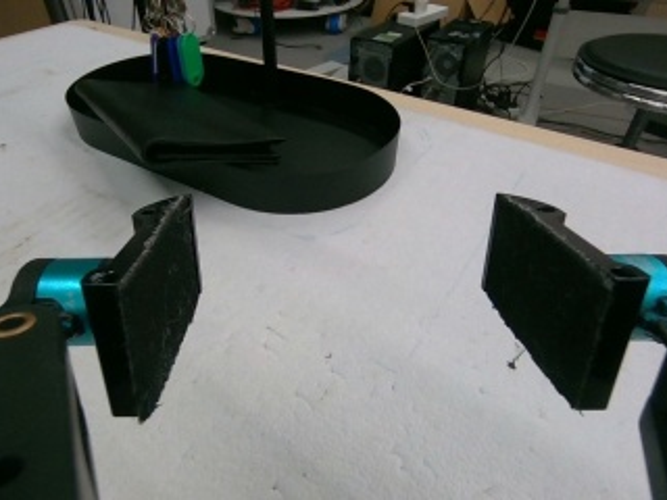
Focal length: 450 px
what is distance between the folded black cloth located at column 186, row 126 and the black oval tray located at column 324, row 178
[1] 0.41 meters [2] 0.25 meters [3] 0.16 meters [4] 0.10 meters
Answer:
4
Which is the more faraway one, the spot at column 182, row 190 or the spot at column 215, row 261?
[1] the spot at column 215, row 261 [2] the spot at column 182, row 190
Answer:
2
Tell me the distance between the spot at column 182, row 190 and the spot at column 492, row 265.
[1] 0.25 meters [2] 0.48 meters
Answer:
1
Give the depth of the black oval tray located at column 324, row 178 relative to the camera.
[1] 0.11 meters [2] 0.18 meters [3] 0.28 meters [4] 0.44 meters
Answer:
3
The folded black cloth located at column 186, row 126 is how far from the camera?
[1] 0.49 meters [2] 0.10 meters [3] 0.28 meters [4] 0.17 meters
Answer:
3
